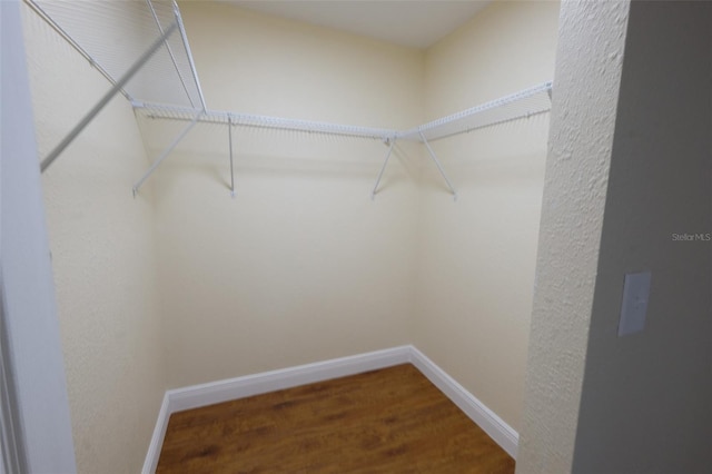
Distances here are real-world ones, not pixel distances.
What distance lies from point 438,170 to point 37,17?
1.91 metres

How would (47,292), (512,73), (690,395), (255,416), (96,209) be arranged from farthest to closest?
1. (255,416)
2. (512,73)
3. (96,209)
4. (690,395)
5. (47,292)

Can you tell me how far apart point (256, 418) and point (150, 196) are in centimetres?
144

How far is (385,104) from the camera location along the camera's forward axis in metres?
2.12

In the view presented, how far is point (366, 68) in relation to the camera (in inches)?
80.2

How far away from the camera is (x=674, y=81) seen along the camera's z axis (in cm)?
52

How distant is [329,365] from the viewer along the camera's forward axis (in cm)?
220

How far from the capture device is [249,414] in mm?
1843

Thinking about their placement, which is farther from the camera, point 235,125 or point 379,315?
point 379,315

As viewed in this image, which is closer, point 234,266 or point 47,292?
point 47,292

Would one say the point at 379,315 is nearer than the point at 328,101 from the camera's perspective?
No

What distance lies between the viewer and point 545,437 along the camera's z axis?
62 cm

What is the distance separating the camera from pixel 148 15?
808 millimetres

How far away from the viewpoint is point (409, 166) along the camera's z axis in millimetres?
2242

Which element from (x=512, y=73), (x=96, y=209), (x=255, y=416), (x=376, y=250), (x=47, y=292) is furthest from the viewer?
(x=376, y=250)

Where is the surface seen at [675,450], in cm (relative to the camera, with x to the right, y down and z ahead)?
(76, 51, 71)

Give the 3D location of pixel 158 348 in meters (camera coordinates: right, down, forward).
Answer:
(-1.12, 0.63, 1.67)

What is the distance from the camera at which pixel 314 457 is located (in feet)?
5.09

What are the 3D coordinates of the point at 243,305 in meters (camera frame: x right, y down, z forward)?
(-0.74, 0.45, 1.94)

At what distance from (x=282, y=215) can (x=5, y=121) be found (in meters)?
1.62

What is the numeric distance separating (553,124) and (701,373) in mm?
695

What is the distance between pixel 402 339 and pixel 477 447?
0.90m

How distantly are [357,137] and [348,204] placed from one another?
465 millimetres
